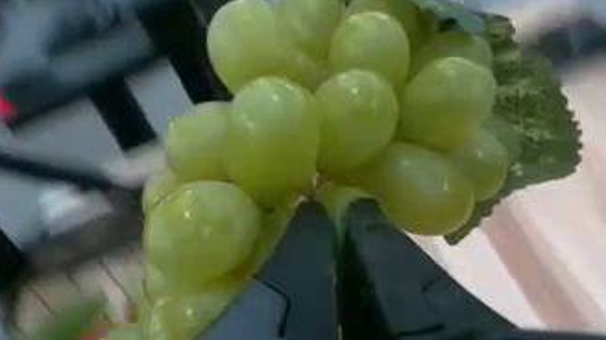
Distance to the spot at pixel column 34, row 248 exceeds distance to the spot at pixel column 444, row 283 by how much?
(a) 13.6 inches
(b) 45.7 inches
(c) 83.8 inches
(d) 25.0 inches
d

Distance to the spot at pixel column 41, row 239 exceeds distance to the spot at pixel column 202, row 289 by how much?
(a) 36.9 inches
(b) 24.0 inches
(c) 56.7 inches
b

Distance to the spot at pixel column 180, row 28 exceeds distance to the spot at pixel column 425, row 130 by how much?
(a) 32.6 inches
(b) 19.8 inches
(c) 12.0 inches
a

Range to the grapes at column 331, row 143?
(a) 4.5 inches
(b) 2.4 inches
a

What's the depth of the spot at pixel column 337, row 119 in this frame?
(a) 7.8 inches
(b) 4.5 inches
b

